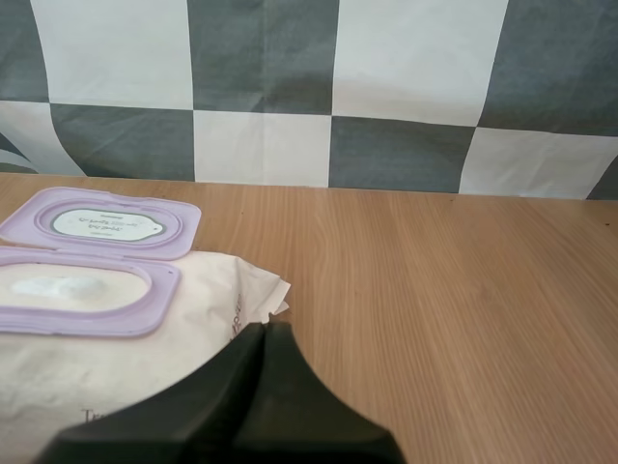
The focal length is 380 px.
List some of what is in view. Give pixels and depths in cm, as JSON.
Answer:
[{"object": "lid", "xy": [104, 223], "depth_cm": 24.5}]

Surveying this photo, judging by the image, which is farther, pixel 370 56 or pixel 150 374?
pixel 370 56

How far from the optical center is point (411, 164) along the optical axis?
430 millimetres

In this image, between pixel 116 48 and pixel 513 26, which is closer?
pixel 513 26

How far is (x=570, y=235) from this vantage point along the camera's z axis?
382mm

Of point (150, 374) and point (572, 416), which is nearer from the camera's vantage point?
point (150, 374)

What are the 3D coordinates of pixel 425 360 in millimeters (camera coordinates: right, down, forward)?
(76, 83, 249)

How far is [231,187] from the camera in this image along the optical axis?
1.410 ft

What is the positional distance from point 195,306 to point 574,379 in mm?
242

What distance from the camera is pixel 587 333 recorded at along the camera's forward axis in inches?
10.76

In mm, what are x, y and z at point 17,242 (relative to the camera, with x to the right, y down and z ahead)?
(-169, 4, 214)

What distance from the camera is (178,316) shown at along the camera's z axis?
0.602 feet

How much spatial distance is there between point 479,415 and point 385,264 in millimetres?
141

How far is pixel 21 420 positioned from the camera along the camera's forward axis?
0.15 metres

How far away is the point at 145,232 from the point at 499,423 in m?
0.25

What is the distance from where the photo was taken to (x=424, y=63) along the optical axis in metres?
0.38

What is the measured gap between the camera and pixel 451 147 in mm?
415

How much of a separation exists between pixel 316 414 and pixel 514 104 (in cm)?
41.9
